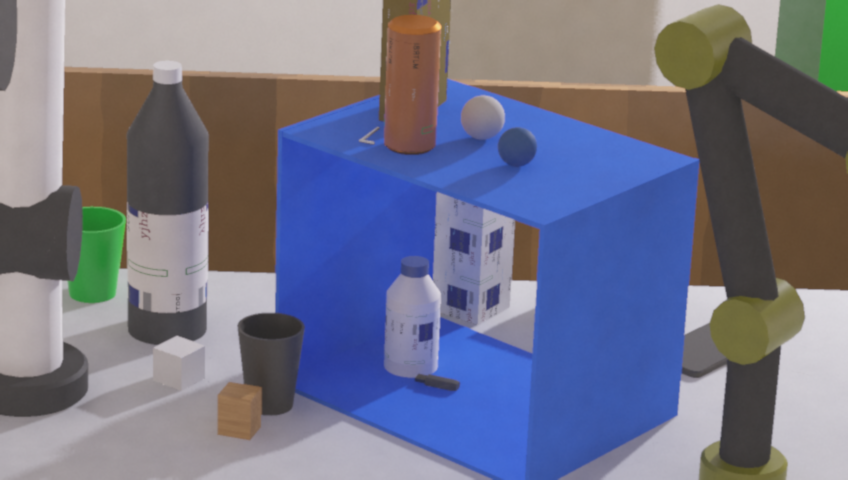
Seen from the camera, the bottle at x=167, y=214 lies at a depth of 2.85 m.
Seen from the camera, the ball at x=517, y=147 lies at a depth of 2.63 m.
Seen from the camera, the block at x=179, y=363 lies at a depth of 2.80 m.
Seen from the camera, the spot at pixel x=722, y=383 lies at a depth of 2.88 m.
